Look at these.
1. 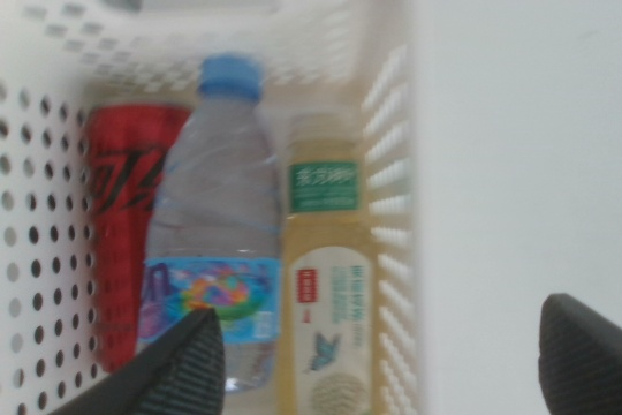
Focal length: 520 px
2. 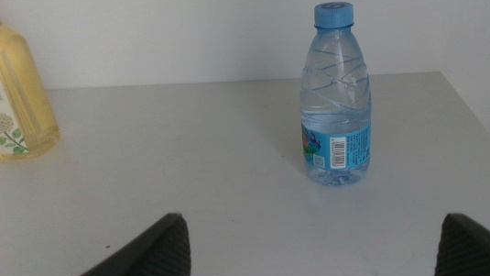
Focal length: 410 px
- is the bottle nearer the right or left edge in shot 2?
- right
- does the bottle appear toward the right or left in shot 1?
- left
